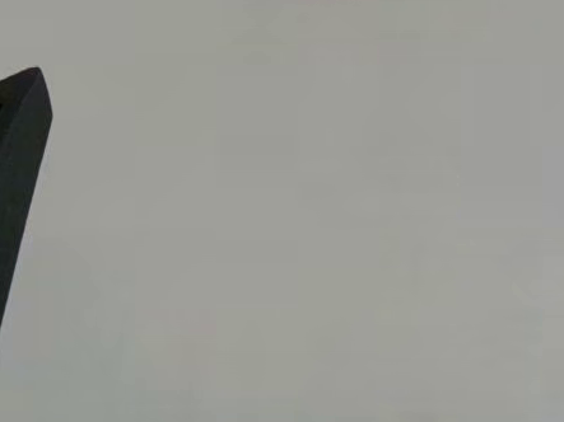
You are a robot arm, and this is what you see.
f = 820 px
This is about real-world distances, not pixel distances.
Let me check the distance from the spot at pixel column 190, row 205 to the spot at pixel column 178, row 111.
Roughly 5.3 centimetres
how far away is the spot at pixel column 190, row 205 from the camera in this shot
Roughly 40.6 centimetres
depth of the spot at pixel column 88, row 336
Roughly 38.7 centimetres
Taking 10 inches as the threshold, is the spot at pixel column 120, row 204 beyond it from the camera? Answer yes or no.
Yes
